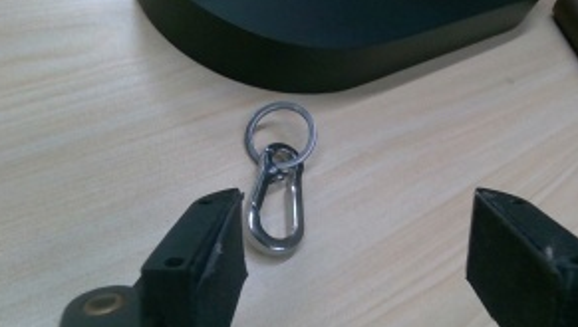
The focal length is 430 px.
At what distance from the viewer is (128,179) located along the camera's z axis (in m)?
0.163

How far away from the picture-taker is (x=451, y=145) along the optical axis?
21.6cm

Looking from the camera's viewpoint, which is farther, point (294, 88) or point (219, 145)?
point (294, 88)

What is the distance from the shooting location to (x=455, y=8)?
28.6 centimetres

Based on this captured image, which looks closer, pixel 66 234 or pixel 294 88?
pixel 66 234

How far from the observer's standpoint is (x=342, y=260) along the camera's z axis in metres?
0.165

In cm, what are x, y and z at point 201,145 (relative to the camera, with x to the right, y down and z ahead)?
(-3.5, -0.7, 17.9)

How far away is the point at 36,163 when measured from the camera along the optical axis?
0.517 ft

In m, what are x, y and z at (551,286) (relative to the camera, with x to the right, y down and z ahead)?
(0.043, 0.020, 0.067)

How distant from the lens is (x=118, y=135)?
6.76 inches

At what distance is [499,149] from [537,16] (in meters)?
0.155

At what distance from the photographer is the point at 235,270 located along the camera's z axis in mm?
90

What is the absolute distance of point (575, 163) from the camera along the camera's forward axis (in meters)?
0.233

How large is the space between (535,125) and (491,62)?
0.050m

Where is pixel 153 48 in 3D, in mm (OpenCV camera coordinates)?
(-60, -51, 201)

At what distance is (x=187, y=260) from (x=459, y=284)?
0.457ft

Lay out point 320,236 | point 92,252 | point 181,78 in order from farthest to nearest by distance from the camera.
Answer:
point 181,78 > point 320,236 > point 92,252

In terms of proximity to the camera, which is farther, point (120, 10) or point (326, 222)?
point (120, 10)

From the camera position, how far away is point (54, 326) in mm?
130

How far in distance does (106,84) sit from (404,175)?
134 millimetres

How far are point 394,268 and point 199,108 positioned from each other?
4.16 inches

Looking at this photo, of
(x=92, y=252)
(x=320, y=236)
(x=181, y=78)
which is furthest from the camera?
(x=181, y=78)

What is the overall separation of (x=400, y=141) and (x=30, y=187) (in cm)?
15.4
